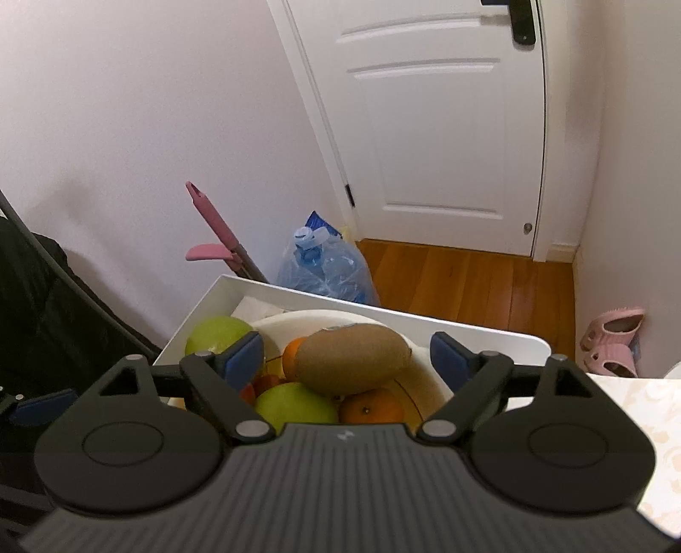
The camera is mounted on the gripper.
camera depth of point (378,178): 118.6 cm
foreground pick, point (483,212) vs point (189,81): Point (189,81)
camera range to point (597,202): 75.1 cm
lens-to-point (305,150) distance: 109.8 cm
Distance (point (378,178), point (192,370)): 117.5 cm
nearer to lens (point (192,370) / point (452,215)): Point (192,370)
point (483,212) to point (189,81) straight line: 105.0 cm
